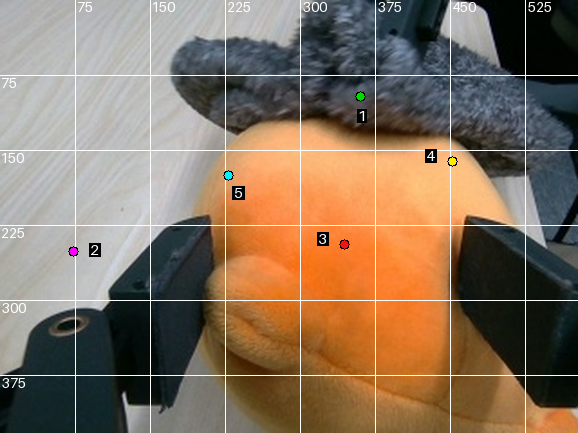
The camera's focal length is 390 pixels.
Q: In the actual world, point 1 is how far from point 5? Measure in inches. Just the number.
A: 1.7
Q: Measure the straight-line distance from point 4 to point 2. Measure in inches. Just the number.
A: 7.6
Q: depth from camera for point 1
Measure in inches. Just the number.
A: 4.4
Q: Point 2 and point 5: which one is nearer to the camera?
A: point 5
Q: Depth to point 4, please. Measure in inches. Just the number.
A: 4.2
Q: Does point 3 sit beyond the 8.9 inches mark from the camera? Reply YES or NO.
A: NO
